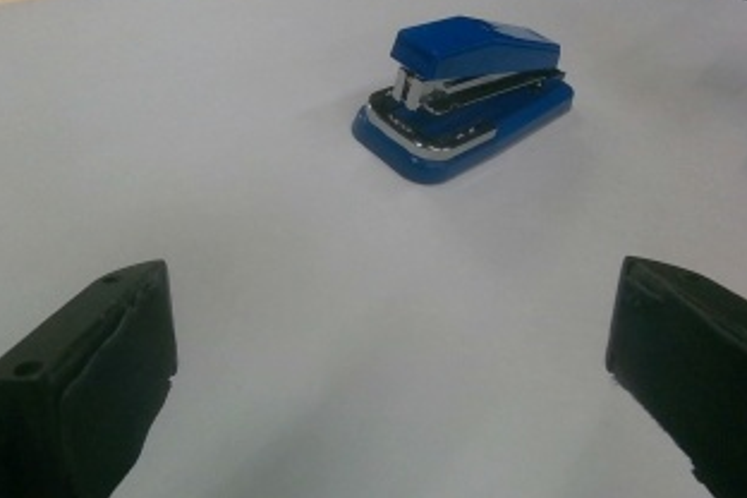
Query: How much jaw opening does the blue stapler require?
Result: 6.9 centimetres.
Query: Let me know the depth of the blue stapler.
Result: 25.3 centimetres.
